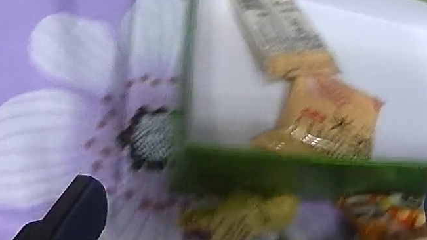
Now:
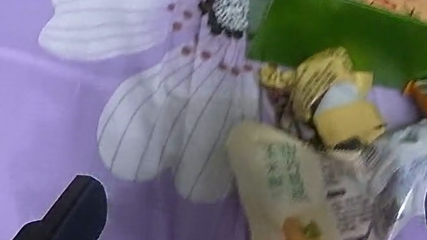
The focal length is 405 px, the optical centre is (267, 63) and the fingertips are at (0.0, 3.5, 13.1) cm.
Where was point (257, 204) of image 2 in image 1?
out of view
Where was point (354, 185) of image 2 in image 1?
out of view
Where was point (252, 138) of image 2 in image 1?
out of view
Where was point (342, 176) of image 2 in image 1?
out of view
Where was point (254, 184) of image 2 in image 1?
out of view
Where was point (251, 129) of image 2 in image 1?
out of view
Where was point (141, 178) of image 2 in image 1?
out of view
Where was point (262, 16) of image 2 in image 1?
[179, 155]
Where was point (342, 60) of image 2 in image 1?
[256, 211]
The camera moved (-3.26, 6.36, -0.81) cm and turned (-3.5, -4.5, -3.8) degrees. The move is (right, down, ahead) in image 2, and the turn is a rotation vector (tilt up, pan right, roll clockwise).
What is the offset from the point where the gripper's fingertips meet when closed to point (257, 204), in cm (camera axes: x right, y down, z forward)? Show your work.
In image 1: out of view, so can't triangulate
Depth ≈ 17.8 cm
Right of the camera ≈ -0.4 cm
Down from the camera ≈ 6.4 cm
Offset = (right, down, depth) - fingertips = (-0.4, 6.4, 17.8) - (0.0, 3.5, 13.1) = (-0.4, 2.9, 4.7) cm
Between the fingers? no
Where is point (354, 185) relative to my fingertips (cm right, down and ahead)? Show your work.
In image 1: out of view, so can't triangulate
Depth ≈ 18.0 cm
Right of the camera ≈ 4.1 cm
Down from the camera ≈ 5.7 cm
Offset = (right, down, depth) - fingertips = (4.1, 5.7, 18.0) - (0.0, 3.5, 13.1) = (4.1, 2.2, 4.9) cm
Between the fingers? no
